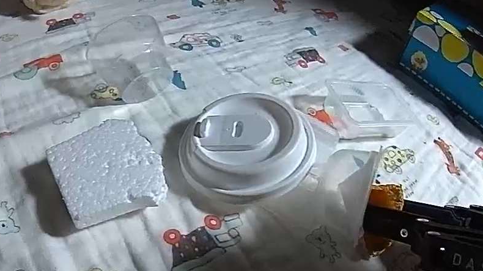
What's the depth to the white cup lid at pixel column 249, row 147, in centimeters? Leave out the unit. 23.8
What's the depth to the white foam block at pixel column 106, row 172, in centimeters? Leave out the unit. 21.8
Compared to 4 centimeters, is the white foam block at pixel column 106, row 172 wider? yes
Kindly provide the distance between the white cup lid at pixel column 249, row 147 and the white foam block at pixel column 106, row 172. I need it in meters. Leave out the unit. 0.091
